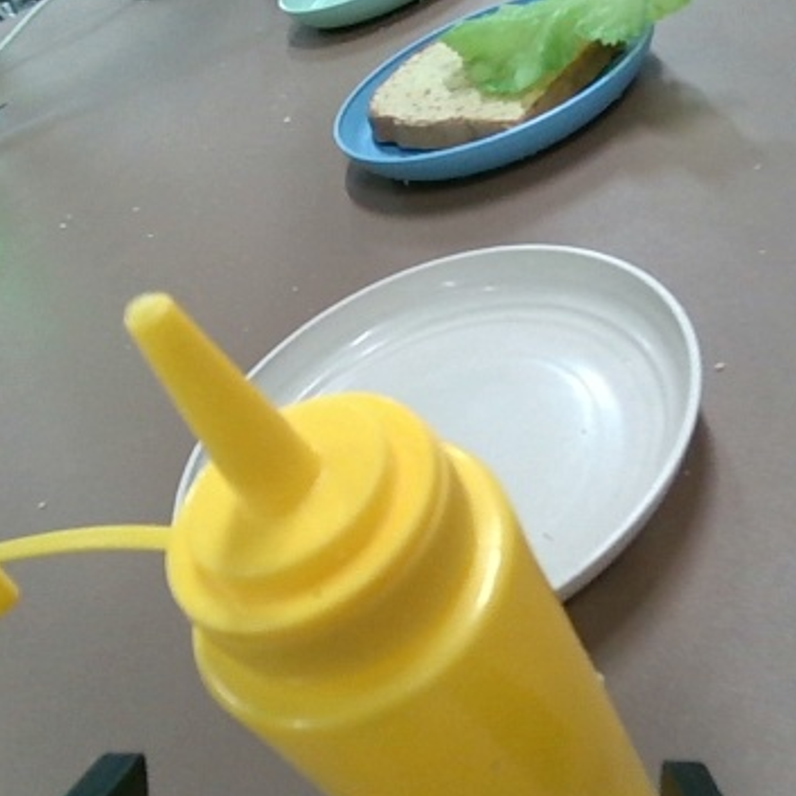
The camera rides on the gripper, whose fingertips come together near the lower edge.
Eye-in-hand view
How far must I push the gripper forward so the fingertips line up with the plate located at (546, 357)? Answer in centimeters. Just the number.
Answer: 18.6
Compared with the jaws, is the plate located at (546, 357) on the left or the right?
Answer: right
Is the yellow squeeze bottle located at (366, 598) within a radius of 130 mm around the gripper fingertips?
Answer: Yes.
